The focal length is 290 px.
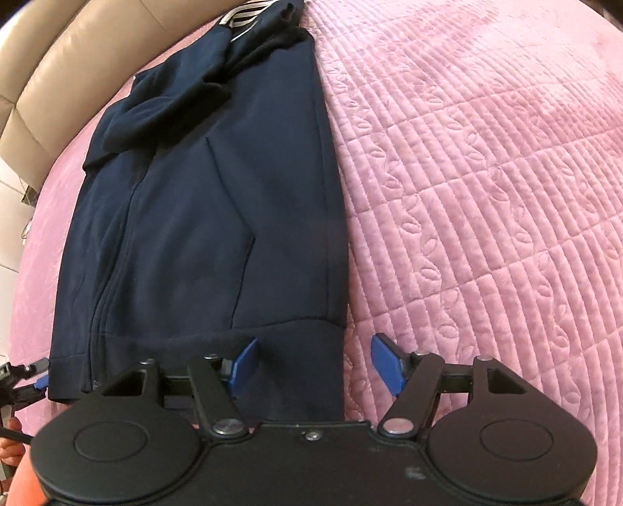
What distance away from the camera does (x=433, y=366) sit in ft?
0.278

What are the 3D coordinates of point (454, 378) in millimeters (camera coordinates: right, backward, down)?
(46, -84, 35)

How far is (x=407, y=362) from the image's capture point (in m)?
0.095

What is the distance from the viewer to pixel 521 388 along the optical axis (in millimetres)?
65

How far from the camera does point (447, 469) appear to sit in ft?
0.133

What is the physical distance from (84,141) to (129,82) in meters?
0.238

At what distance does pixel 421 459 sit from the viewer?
4.6 cm

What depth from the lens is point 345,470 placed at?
4.5 centimetres

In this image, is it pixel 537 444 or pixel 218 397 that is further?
pixel 218 397

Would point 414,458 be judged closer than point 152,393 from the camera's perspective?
Yes

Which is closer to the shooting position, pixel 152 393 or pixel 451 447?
pixel 451 447

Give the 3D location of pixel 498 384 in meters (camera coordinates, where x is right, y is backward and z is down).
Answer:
(0.059, -0.075, 0.036)

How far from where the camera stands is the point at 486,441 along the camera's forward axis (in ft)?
0.150

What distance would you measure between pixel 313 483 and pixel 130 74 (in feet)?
3.167

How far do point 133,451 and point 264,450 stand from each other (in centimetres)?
2.8

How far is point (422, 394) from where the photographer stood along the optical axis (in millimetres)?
69

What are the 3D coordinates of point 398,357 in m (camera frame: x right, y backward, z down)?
(0.029, -0.098, 0.030)

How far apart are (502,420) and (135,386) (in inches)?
4.14

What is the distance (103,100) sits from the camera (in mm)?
594
